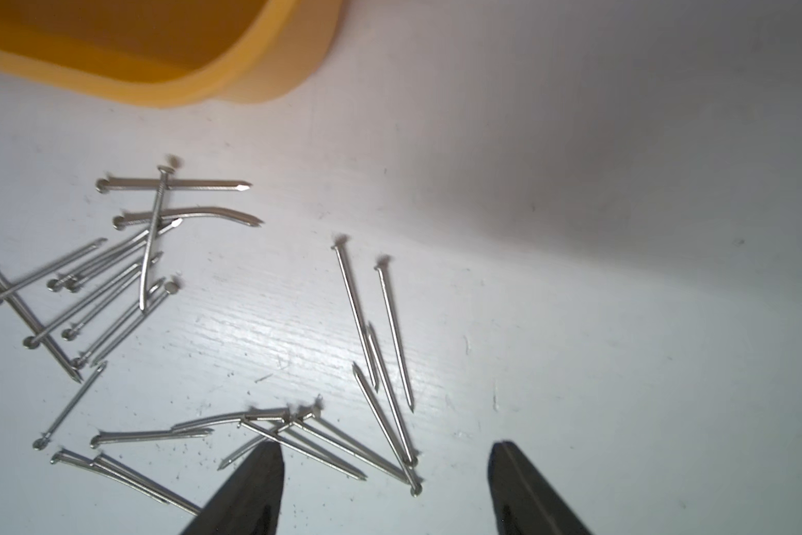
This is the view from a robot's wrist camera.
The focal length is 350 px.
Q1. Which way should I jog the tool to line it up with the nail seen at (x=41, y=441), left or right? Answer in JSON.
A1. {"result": "left"}

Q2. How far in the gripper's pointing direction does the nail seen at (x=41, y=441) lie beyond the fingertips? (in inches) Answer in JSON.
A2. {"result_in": 3.1}

